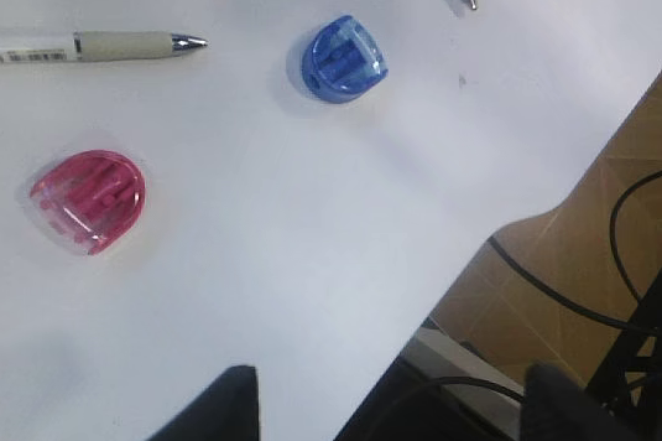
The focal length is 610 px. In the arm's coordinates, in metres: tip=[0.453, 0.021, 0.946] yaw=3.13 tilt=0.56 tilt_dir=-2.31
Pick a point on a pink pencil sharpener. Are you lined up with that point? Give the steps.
Pink pencil sharpener: at (89, 198)
Going straight down, the gripper lands at: (237, 327)
Error right in the picture ≈ -0.064 m
Error up in the picture ≈ 0.056 m
Picture right, in the arm's axes = (cos(yaw), sin(yaw)) = (cos(3.13), sin(3.13)) = (-1.000, 0.012)
Picture up, in the arm's axes = (-sin(yaw), cos(yaw)) = (-0.012, -1.000)
Move = error right × picture right + error up × picture up = -0.064 × (-1.000, 0.012) + 0.056 × (-0.012, -1.000) = (0.063, -0.057) m
Goal = tip + move = (0.453, 0.021) + (0.063, -0.057) = (0.516, -0.036) m
Length of the move = √(0.063² + (-0.057)²) = 0.085 m
Lined up (within 0.02 m)? 0.085 ≥ 0.02, so no
